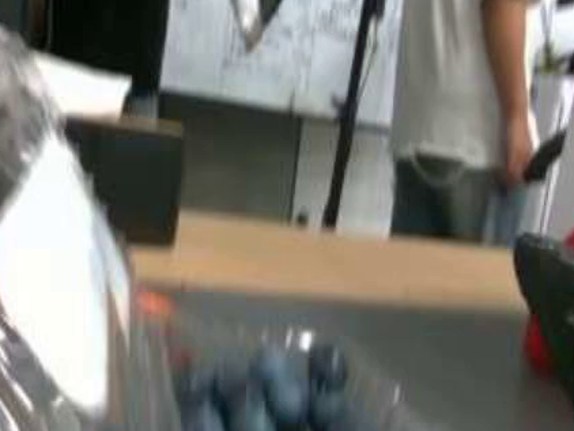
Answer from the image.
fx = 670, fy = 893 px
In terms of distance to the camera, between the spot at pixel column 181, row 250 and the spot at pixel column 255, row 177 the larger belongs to the spot at pixel column 255, row 177.
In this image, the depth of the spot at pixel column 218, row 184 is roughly 107.0 inches.
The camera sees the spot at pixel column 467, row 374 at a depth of 16.2 inches.
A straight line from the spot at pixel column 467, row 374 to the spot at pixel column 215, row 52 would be 85.2 inches long.
